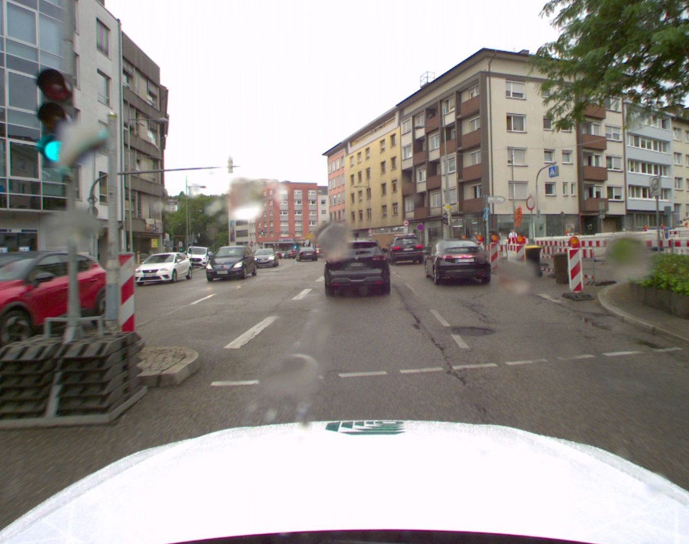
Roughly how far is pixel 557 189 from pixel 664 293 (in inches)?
1456

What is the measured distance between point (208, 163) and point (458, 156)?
26620 mm

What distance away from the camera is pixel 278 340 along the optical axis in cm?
760

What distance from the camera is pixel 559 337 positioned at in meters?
7.20

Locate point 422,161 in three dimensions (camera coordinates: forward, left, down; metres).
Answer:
(49.32, -8.40, -11.49)

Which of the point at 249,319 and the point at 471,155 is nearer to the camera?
the point at 249,319

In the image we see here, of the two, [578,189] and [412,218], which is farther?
[412,218]

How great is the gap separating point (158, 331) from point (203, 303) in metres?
6.86

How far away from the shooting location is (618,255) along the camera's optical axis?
23.2 m

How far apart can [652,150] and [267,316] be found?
52.9m

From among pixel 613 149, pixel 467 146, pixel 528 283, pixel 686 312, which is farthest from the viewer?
pixel 613 149

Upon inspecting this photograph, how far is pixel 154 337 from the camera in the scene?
645cm

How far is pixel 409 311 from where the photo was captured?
1029cm

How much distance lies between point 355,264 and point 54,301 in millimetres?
6750

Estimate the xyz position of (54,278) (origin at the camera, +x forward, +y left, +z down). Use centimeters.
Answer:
(814, 482, 8)

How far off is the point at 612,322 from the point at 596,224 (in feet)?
134

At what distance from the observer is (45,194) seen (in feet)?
72.9

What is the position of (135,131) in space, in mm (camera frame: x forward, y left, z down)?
(6153, 2689, -1805)

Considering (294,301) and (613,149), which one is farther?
(613,149)

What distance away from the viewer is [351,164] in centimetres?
7155

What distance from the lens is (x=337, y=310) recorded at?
1064cm

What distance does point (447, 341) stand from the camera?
7142 millimetres

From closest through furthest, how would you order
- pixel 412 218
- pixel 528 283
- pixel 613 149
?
pixel 528 283
pixel 613 149
pixel 412 218
